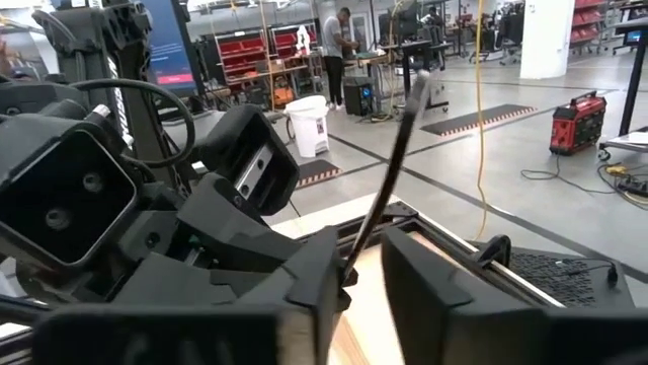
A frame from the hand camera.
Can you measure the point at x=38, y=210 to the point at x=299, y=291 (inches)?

4.4

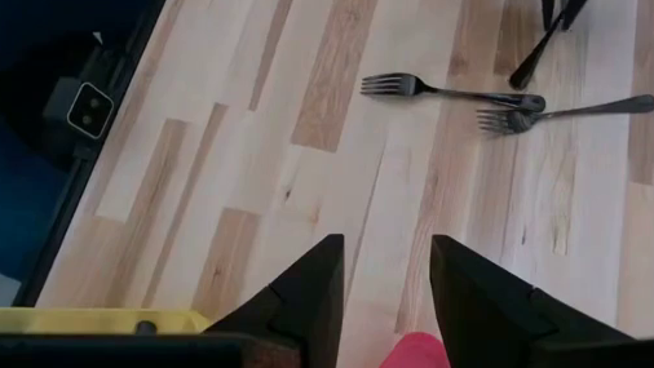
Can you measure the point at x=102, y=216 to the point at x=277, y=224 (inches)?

6.8

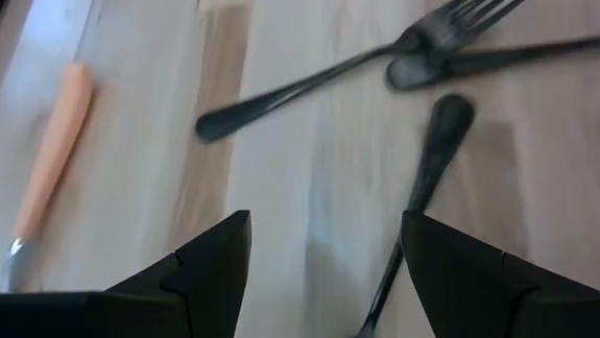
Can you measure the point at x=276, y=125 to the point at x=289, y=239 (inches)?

2.2

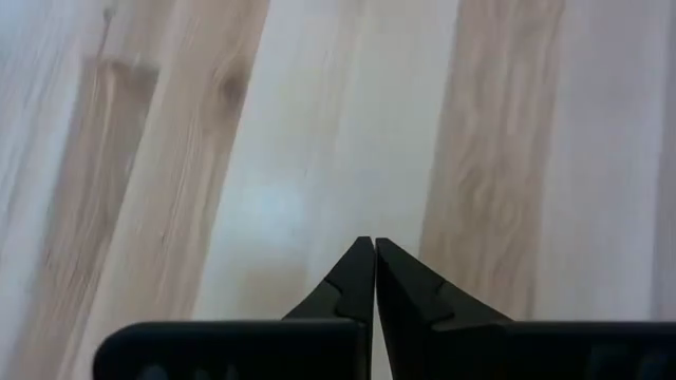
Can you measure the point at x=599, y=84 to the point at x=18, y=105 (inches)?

10.5

